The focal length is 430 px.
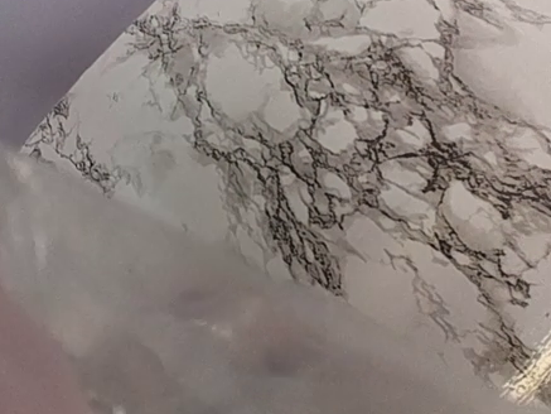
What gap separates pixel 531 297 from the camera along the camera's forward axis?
0.543 feet

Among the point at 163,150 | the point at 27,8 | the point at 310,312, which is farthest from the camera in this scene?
the point at 27,8

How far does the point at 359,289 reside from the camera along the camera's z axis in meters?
0.202

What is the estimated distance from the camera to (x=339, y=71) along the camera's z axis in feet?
0.865

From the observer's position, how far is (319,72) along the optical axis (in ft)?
0.885

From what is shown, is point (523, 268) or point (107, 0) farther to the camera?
point (107, 0)

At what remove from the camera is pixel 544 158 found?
0.611ft

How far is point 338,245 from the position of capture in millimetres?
216

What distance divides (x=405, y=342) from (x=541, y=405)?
6.9 cm

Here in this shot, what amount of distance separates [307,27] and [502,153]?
6.60 inches

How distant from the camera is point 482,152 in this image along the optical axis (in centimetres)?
20.3

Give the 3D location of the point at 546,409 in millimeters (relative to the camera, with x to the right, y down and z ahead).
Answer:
(113, 83, 143)

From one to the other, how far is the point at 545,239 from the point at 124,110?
32.0cm

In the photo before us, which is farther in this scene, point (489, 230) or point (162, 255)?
point (162, 255)

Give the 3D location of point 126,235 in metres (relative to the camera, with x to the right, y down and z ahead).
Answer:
(-0.104, 0.020, 0.292)

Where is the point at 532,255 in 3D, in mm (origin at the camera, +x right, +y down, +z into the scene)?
(116, 22, 173)

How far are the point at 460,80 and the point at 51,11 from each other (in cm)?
43.3

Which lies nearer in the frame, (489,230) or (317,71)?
(489,230)

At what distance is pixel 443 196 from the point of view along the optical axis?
0.666 feet

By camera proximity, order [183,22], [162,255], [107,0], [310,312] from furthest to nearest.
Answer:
[107,0] → [183,22] → [162,255] → [310,312]

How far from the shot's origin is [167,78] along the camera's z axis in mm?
338

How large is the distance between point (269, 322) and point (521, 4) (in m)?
0.245

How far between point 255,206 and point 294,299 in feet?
0.201
